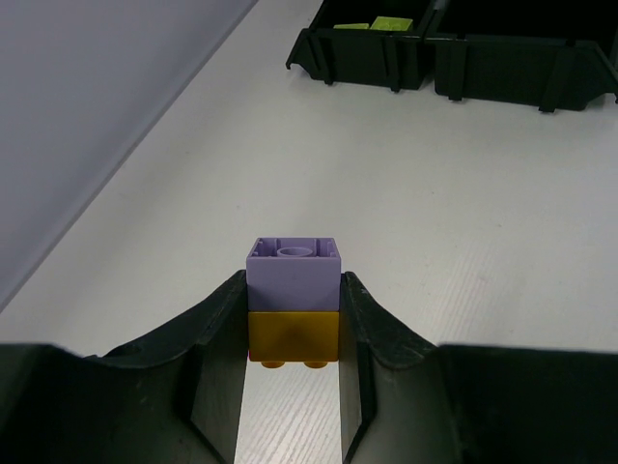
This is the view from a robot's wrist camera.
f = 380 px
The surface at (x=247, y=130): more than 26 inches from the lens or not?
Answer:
No.
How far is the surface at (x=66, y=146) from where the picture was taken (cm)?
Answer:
The surface at (x=66, y=146) sits about 49.8 centimeters away.
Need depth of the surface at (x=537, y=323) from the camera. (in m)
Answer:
Roughly 0.293 meters.
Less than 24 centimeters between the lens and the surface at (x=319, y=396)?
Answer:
No.
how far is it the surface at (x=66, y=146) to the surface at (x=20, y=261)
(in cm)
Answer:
About 16.5 centimeters apart.
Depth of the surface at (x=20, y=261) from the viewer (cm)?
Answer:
I'd say 49.7 centimeters.
